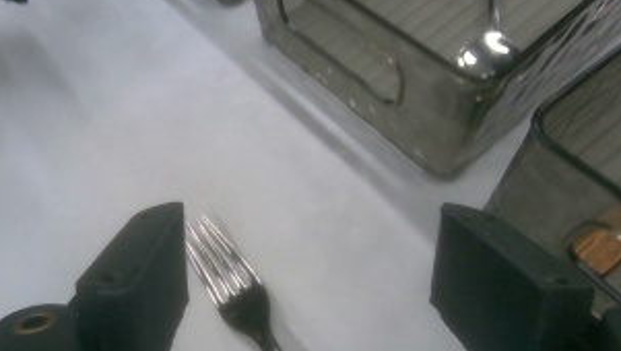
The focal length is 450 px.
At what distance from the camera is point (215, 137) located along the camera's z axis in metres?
0.255

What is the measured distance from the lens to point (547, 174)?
16.2 centimetres

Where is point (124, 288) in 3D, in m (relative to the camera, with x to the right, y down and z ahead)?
(-0.028, 0.017, 0.064)

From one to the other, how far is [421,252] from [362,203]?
0.123ft

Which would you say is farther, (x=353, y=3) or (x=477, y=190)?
(x=477, y=190)

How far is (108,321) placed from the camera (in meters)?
0.064

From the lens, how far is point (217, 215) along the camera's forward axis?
0.231m

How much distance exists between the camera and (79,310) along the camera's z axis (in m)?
0.064

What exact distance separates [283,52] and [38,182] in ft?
0.541

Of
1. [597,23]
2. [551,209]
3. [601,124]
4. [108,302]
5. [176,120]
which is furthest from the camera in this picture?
[176,120]

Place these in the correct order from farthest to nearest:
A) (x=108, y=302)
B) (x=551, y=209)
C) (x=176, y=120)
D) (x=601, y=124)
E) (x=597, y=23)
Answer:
(x=176, y=120) > (x=601, y=124) > (x=597, y=23) > (x=551, y=209) > (x=108, y=302)

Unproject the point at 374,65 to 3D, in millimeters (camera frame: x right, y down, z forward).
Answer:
(36, -63, 265)

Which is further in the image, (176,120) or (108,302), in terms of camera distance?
(176,120)

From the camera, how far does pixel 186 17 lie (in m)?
0.303

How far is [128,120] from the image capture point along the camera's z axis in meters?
0.265

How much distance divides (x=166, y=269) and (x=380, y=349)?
0.457 feet

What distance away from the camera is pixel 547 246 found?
0.185m

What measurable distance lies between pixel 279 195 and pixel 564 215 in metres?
0.126

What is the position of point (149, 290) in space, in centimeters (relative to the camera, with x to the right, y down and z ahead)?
(-2.7, 1.9, 7.2)

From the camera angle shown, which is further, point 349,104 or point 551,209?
point 349,104

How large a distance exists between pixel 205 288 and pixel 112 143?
10.9cm

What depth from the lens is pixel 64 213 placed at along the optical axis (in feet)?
0.779

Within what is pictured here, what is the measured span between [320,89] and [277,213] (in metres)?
0.081
